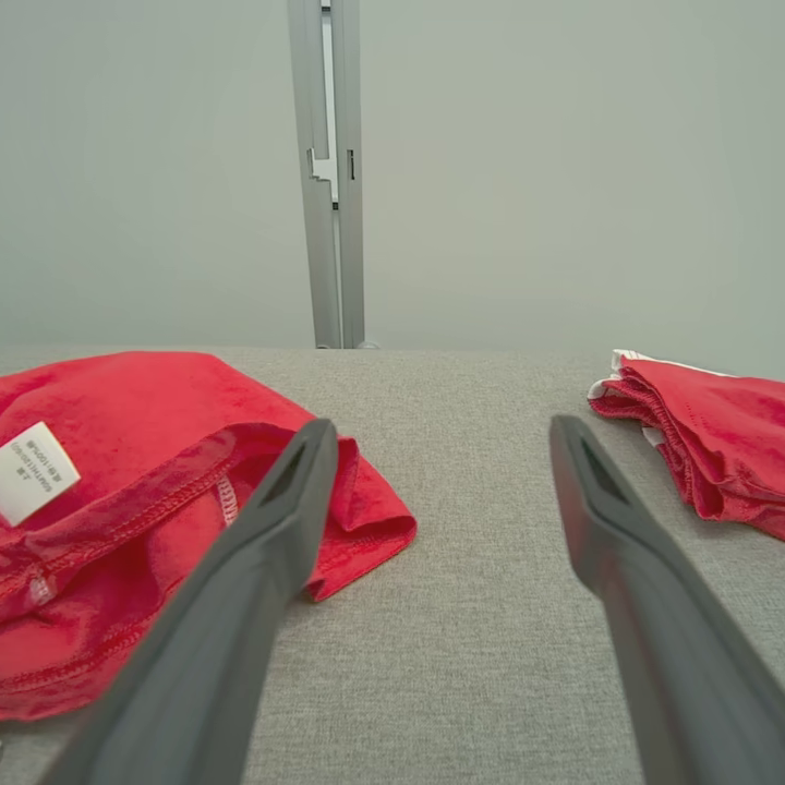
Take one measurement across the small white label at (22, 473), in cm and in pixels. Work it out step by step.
Actual size ≈ 2.6 cm
Edges: (3, 446), (45, 503)
Size in pixels = √((45 - 3)² + (503 - 446)²) = 71 px
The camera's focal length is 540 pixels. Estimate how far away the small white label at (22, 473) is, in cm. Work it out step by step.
Depth = focal length · actual size / size in pixels = 540 · 2.6 / 71 = 19.8 cm
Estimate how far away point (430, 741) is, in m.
0.20
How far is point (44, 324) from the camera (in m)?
0.78
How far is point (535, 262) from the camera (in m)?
0.73
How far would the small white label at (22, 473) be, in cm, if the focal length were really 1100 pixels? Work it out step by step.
Depth = focal length · actual size / size in pixels = 1100 · 2.6 / 71 = 40.3 cm
